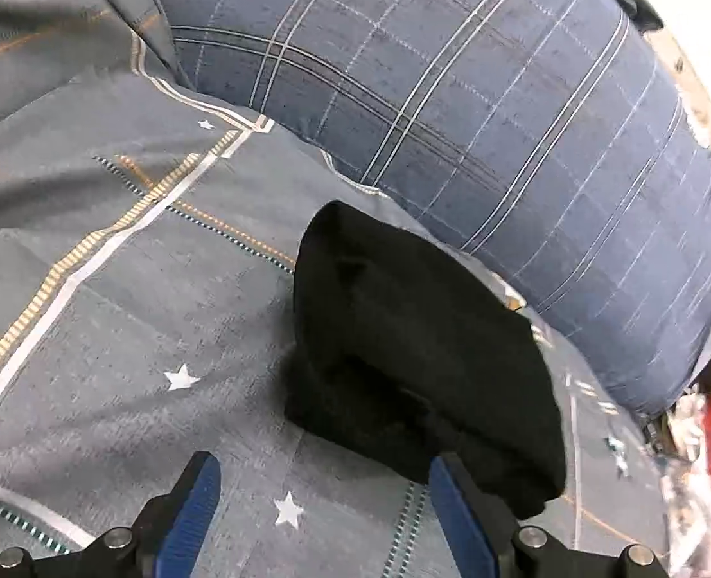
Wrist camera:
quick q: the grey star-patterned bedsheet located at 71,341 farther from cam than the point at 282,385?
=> no
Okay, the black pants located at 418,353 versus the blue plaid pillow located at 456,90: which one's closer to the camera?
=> Pretty sure it's the black pants.
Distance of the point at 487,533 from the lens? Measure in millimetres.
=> Close to 70mm.
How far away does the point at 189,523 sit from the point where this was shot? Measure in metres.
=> Estimated at 0.074m.
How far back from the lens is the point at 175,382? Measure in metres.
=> Close to 0.160m.
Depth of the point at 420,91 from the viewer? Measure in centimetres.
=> Its depth is about 38.8cm.
